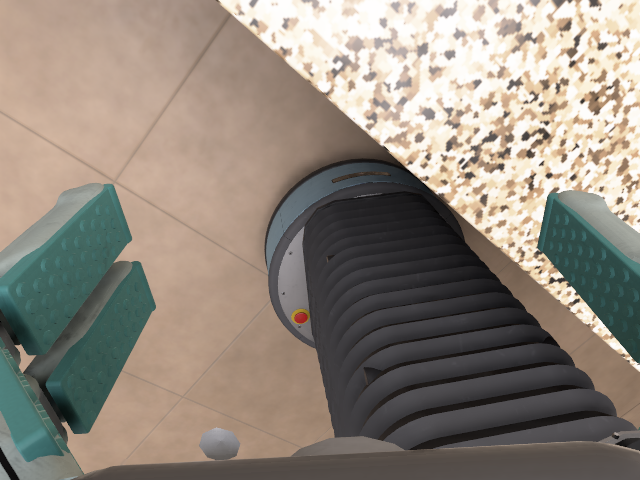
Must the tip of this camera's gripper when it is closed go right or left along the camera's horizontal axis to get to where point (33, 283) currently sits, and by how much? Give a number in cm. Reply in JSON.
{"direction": "left", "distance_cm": 6.3}

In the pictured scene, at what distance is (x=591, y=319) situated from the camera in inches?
12.42

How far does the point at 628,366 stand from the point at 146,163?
1.943 metres

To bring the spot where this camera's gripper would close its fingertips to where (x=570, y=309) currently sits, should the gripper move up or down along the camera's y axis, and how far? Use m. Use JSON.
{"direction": "down", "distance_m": 0.050}

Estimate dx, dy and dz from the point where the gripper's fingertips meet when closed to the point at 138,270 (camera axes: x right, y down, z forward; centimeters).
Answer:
(-6.0, 1.1, 0.2)

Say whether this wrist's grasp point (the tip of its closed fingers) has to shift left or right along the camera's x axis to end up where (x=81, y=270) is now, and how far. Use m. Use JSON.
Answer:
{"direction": "left", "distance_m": 0.061}

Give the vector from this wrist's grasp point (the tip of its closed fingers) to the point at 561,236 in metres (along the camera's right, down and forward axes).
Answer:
(0.060, 0.001, -0.014)

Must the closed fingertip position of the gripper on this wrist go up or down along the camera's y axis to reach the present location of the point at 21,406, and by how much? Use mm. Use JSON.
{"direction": "down", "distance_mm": 23}

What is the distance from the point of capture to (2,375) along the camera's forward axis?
0.063 metres

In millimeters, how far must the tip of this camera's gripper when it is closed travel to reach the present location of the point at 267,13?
118

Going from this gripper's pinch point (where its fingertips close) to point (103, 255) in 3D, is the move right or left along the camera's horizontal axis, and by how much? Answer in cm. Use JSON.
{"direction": "left", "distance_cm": 6.1}

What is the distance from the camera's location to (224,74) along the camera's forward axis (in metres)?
1.047

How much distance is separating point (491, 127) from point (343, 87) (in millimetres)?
83

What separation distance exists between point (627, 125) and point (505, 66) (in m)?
0.086

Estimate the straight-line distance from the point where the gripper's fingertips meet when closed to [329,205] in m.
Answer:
0.836

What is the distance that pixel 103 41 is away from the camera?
0.978 m

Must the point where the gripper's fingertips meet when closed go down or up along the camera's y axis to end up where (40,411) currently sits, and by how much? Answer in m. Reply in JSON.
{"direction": "down", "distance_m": 0.026}

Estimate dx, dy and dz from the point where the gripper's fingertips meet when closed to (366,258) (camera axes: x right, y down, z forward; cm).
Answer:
(7.5, 3.3, 63.0)

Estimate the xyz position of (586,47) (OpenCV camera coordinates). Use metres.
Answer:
(0.134, -0.097, 0.223)

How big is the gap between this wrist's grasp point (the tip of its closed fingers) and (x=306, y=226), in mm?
850
